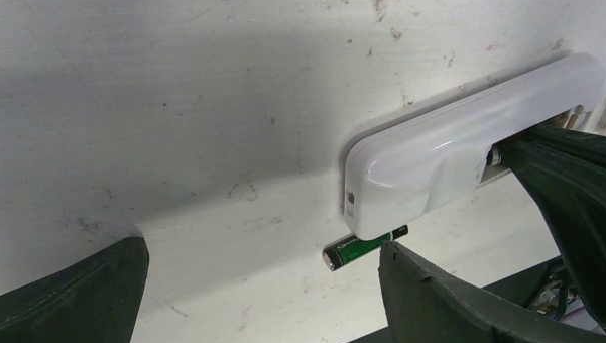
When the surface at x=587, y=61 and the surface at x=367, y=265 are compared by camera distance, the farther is the surface at x=367, y=265.
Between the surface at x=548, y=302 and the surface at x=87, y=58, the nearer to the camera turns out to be the surface at x=87, y=58.
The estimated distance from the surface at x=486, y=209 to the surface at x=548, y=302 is 240 millimeters.
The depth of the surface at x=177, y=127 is 129 millimeters.
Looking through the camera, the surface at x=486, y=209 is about 263 millimeters away.
